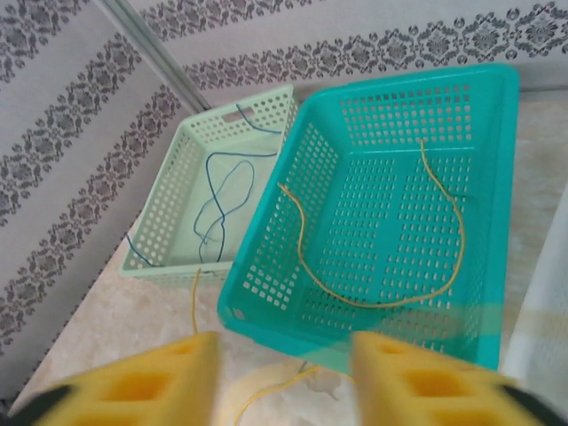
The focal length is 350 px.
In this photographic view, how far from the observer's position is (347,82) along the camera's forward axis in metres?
0.624

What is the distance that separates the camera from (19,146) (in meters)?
0.607

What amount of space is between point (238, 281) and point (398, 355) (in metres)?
0.325

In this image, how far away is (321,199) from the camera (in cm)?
50.4

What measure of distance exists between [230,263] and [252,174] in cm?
24.2

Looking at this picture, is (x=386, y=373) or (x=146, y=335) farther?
(x=146, y=335)

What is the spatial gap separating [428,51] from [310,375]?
1.556 ft

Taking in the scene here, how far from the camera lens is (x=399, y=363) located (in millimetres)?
72

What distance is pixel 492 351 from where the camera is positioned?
0.244 meters

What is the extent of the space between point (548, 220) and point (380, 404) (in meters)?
0.408

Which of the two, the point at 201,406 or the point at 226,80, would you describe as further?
the point at 226,80

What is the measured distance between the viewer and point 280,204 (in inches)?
17.43

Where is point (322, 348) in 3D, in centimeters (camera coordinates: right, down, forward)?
(3.3, 11.3, 30.0)

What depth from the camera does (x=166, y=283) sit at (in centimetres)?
56.0

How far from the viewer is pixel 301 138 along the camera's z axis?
0.477m

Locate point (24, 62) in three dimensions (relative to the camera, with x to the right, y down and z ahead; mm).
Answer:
(-446, -265, 593)

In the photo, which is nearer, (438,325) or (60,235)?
(438,325)
